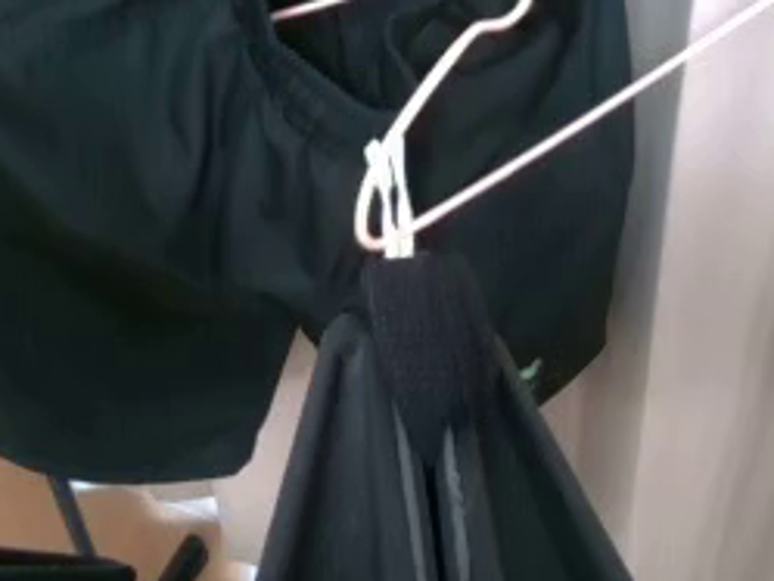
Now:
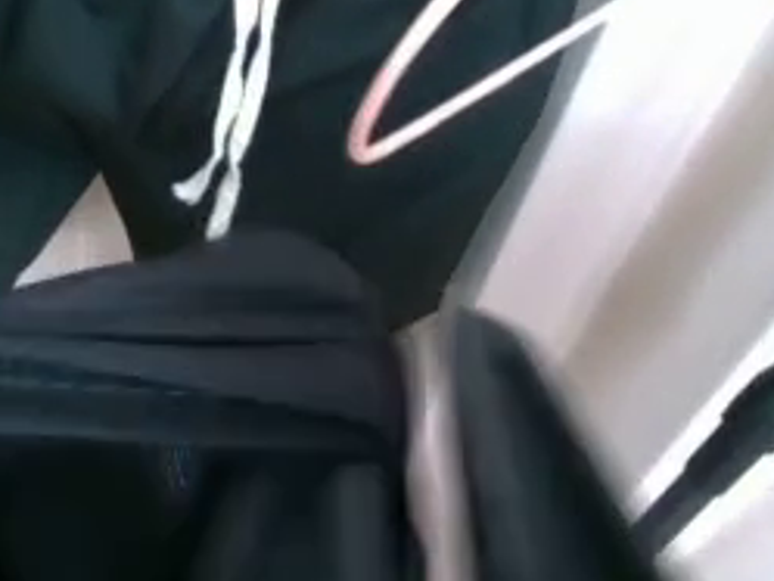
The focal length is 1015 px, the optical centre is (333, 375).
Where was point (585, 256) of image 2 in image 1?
[747, 289]
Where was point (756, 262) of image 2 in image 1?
out of view
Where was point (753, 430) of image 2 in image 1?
out of view
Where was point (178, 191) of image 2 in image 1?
hidden
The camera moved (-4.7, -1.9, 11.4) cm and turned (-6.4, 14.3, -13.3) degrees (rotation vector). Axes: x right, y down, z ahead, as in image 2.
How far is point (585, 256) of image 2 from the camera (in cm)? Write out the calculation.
In image 1: (747, 289)
Lens distortion: small
With the camera's turn undone = (747, 289) rotated by (6.4, -14.3, 13.3) degrees = (499, 248)
Shift in x = 499 - 585 = -86 px
Pixels from centre = 499 - 333 = 166 px
Depth = (focal length * move right - pixels from centre * move ahead) / shift = (1015 * (-4.7) - 166 * 11.4) / (-86) = (-4770.5 - 1892.4) / (-86) = -6662.9 / (-86) = 77.5 cm
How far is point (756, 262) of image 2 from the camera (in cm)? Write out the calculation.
In image 1: out of view, so can't triangulate
Estimated depth: about 69.2 cm
